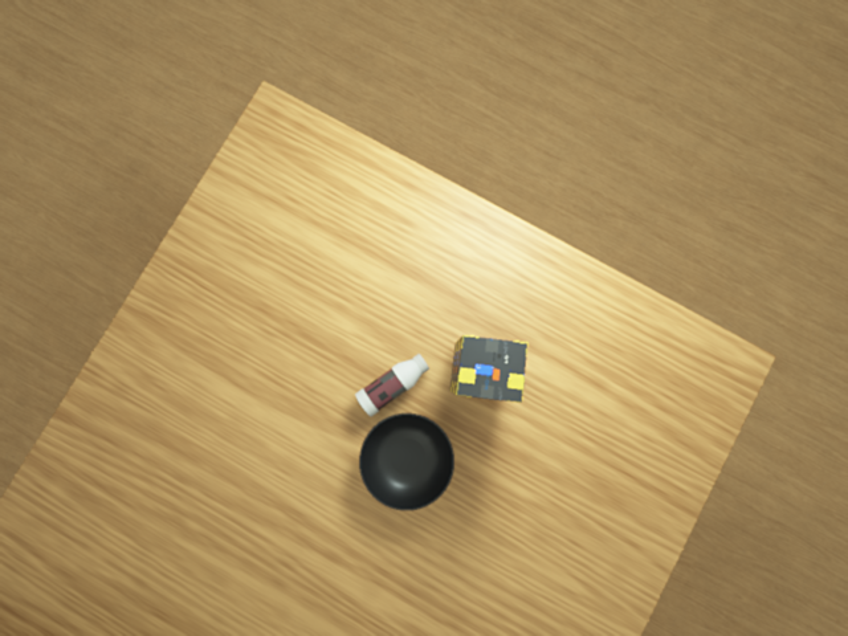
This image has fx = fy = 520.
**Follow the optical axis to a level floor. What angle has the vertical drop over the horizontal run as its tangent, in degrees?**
84

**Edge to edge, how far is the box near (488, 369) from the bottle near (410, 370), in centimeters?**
4

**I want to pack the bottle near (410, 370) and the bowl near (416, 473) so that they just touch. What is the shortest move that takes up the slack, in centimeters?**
2

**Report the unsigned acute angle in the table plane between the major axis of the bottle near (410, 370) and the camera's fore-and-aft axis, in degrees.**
54

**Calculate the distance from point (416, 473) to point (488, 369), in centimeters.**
25

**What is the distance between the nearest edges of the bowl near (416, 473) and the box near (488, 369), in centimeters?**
5

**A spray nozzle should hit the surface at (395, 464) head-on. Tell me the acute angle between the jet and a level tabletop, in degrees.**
88

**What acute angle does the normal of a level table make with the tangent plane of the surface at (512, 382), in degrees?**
90

